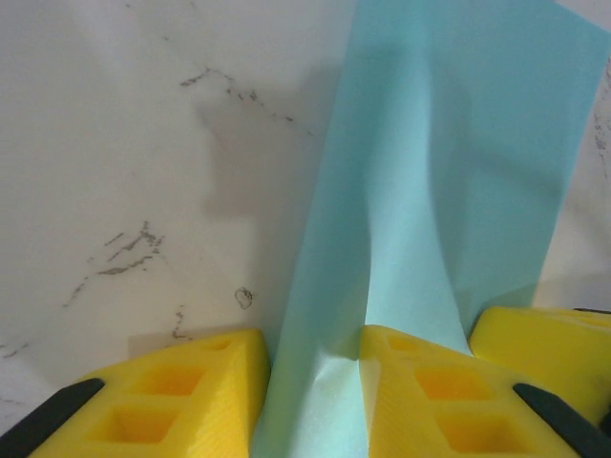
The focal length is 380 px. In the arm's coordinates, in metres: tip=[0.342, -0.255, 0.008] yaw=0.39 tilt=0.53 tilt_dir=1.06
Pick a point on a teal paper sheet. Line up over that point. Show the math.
Teal paper sheet: at (465, 95)
Going straight down, the gripper lands at: (308, 343)
Gap right in the image ≈ 0.046 m
Gap up in the image ≈ 0.063 m
Image right, in the arm's axes = (cos(yaw), sin(yaw)) = (cos(0.39), sin(0.39)) = (0.925, 0.380)
Image up, in the arm's axes = (-sin(yaw), cos(yaw)) = (-0.380, 0.925)
Move = gap right · image right + gap up · image up = 0.046 · (0.925, 0.380) + 0.063 · (-0.380, 0.925) = (0.019, 0.076) m
Goal = tip + move = (0.342, -0.255) + (0.019, 0.076) = (0.361, -0.179) m
Length of the move = √(0.019² + 0.076²) = 0.078 m
Lined up already (within 0.02 m)? 0.078 ≥ 0.02, so no
